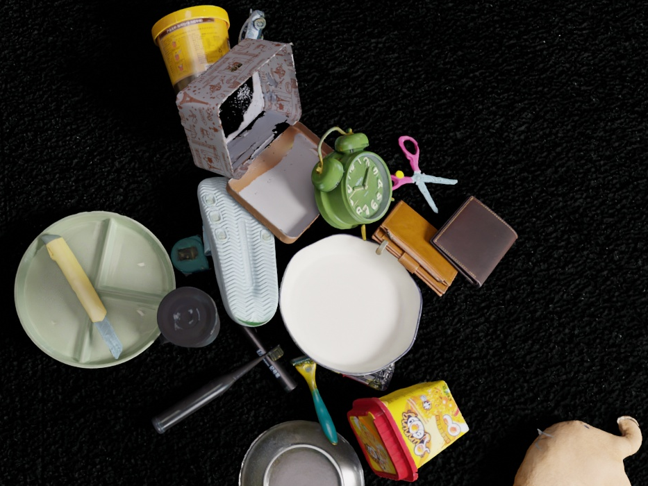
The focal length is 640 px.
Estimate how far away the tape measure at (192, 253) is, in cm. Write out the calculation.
Opposite edges: (183, 238), (193, 273)
True size across the view ≈ 5.4 cm
Size in the image = √((193 - 183)² + (273 - 238)²) = 36 px
Depth = focal length × true size / size in the image = 640 × 5.4 / 36 = 96.0 cm
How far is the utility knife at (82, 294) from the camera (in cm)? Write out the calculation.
Opposite edges: (46, 233), (121, 353)
True size across the view ≈ 20.0 cm
Size in the image = √((121 - 46)² + (353 - 233)²) = 142 px
Depth = focal length × true size / size in the image = 640 × 20.0 / 142 = 90.1 cm
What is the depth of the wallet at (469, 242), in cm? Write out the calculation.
Opposite edges: (449, 218), (500, 262)
True size across the view ≈ 9.9 cm
Size in the image = √((500 - 449)² + (262 - 218)²) = 67 px
Depth = focal length × true size / size in the image = 640 × 9.9 / 67 = 94.6 cm
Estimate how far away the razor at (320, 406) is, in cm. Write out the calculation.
Opposite edges: (298, 357), (337, 443)
True size across the view ≈ 13.6 cm
Size in the image = √((337 - 298)² + (443 - 357)²) = 94 px
Depth = focal length × true size / size in the image = 640 × 13.6 / 94 = 92.6 cm
